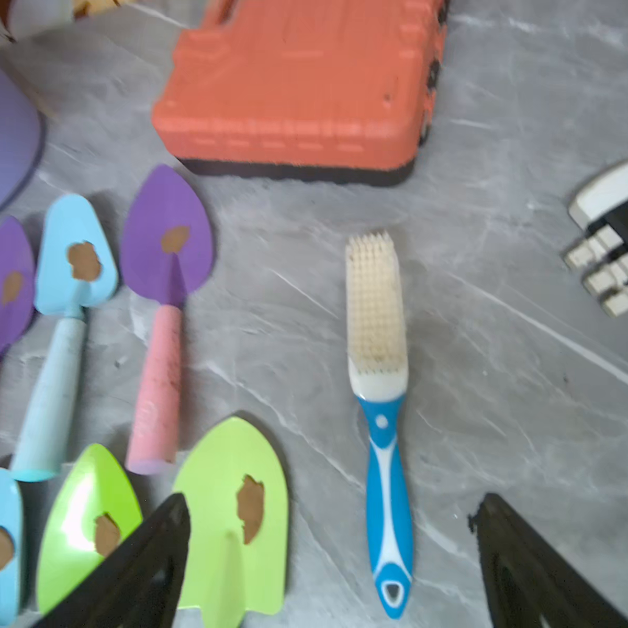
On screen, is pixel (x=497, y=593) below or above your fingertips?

below

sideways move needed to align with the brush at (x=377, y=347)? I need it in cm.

2.5 centimeters right

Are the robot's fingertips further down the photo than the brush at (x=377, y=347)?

yes

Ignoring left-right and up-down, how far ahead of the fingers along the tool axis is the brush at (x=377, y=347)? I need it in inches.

4.1 inches

